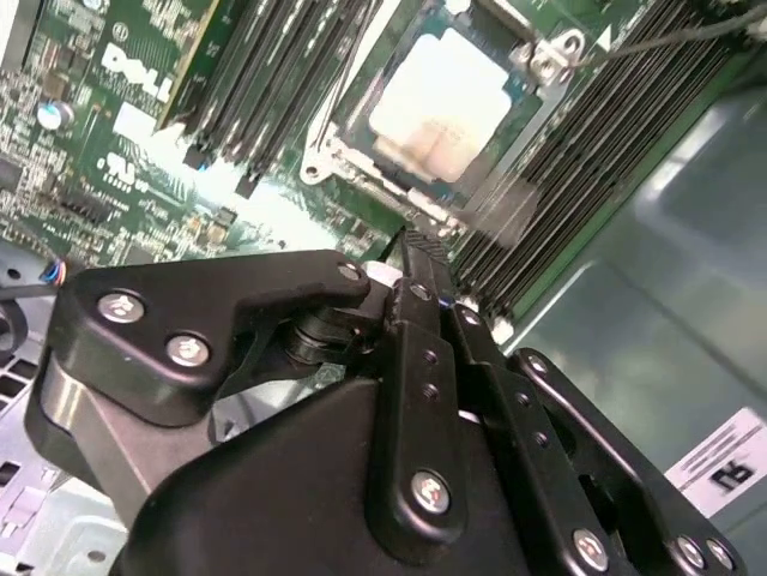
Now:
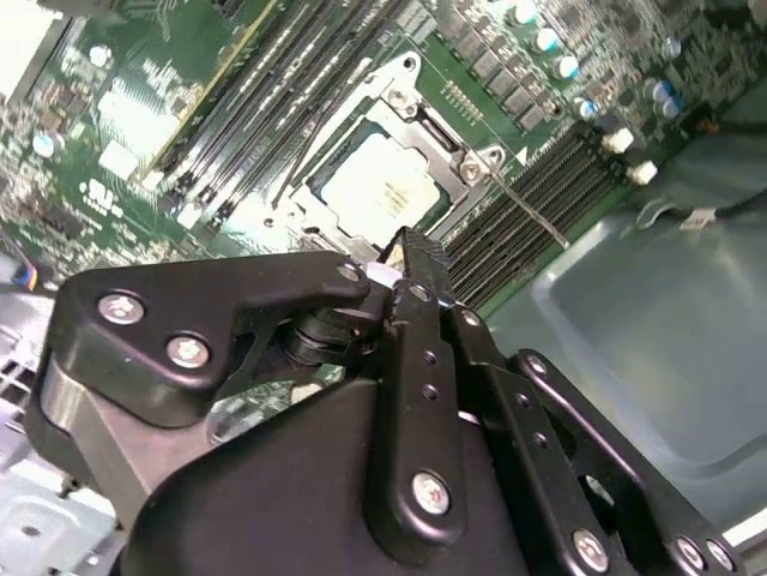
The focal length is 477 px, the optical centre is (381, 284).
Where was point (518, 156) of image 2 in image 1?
[600, 40]
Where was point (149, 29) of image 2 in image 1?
out of view
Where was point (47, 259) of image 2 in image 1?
[76, 254]
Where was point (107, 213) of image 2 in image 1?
[130, 189]
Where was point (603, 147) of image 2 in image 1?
[714, 0]
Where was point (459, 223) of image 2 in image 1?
[536, 138]
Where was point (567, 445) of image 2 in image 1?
on the gripper
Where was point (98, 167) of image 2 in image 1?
[114, 136]
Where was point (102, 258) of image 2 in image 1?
[134, 244]
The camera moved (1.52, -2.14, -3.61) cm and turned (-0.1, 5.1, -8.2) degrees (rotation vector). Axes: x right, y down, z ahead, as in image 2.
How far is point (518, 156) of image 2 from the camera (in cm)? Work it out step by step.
In image 1: (600, 40)
Lens distortion: small
Without the rotation = (600, 40) rotated by (0.1, -5.1, 8.2) degrees = (582, 78)
Disparity in y = 78 - 156 = -78 px
Pixels from centre = 78 - 284 = -206 px
Depth = (focal length × move down - pixels from centre × move ahead) / disparity = (477 × (-2.14) - (-206) × (-3.61)) / (-78) = (-1020.78 - 743.66) / (-78) = -1764.44 / (-78) = 22.6 cm
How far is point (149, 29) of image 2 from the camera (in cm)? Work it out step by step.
In image 1: out of view, so can't triangulate
Estimated depth ≈ 18.8 cm
